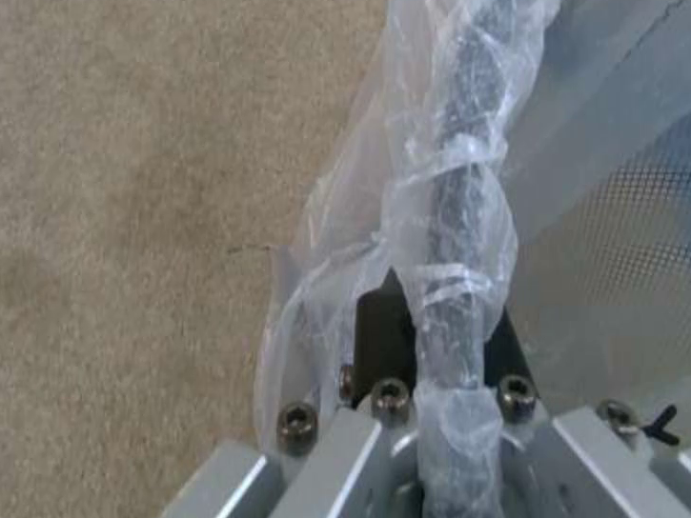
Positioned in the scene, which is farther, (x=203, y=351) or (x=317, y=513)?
(x=203, y=351)

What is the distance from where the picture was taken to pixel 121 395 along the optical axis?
1.091ft

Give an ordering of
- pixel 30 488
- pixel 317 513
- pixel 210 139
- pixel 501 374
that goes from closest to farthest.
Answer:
1. pixel 317 513
2. pixel 501 374
3. pixel 30 488
4. pixel 210 139

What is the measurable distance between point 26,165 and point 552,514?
409 mm

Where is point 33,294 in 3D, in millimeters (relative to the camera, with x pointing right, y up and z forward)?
(-222, -20, 344)

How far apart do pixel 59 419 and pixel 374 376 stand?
303 millimetres

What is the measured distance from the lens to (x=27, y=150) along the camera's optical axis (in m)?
0.370

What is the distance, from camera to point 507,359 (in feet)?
0.344

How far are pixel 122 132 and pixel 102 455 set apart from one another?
18.6 cm

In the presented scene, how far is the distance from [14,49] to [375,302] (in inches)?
15.79

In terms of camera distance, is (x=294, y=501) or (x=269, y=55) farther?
(x=269, y=55)

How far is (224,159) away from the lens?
385 millimetres

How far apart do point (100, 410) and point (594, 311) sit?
1.055ft

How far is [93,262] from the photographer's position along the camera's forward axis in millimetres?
354

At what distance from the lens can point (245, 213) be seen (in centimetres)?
37.5

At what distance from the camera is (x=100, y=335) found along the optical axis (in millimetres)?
341

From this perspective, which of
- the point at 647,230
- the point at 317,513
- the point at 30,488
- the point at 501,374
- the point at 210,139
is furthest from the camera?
the point at 210,139

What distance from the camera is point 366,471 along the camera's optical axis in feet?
0.254

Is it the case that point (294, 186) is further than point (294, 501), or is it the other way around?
point (294, 186)

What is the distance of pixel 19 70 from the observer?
38.6cm

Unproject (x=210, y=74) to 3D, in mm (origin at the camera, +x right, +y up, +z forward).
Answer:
(-112, 116, 403)

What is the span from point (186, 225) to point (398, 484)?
1.025 feet

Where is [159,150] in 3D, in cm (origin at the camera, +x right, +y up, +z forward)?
(-14.6, 6.4, 38.1)
